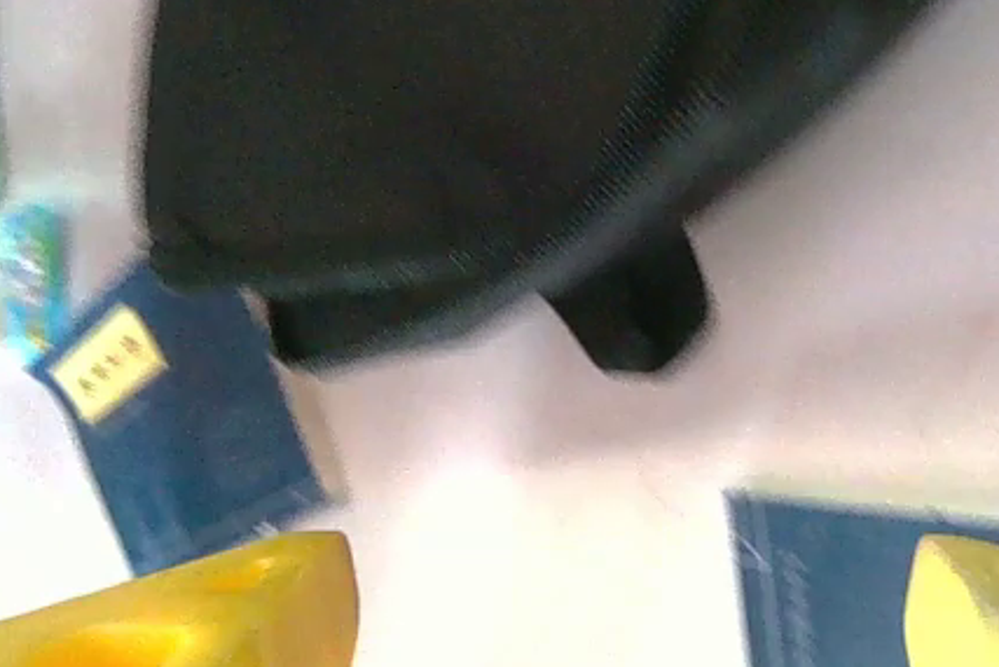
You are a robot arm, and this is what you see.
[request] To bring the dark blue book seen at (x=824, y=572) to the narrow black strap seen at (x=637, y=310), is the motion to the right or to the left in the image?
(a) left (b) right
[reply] a
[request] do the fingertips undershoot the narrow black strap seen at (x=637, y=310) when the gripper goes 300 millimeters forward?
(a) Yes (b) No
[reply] b
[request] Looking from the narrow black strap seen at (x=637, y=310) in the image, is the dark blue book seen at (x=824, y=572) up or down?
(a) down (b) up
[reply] a
